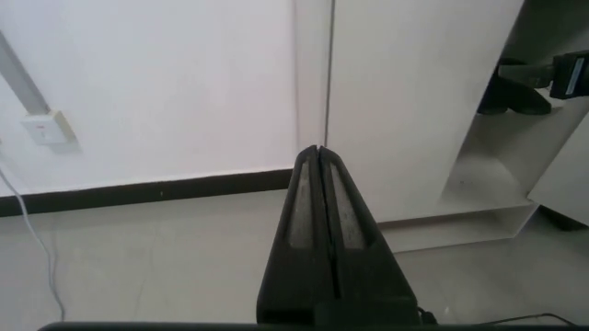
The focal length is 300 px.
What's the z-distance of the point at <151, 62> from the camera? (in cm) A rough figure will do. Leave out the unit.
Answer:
60
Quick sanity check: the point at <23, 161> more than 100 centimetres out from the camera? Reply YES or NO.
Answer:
NO.
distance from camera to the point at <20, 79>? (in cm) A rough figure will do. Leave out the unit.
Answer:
57
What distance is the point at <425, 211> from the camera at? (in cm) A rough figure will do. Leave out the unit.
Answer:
63
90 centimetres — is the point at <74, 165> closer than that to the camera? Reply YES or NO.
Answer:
YES.
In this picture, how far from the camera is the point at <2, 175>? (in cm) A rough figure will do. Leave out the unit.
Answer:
69
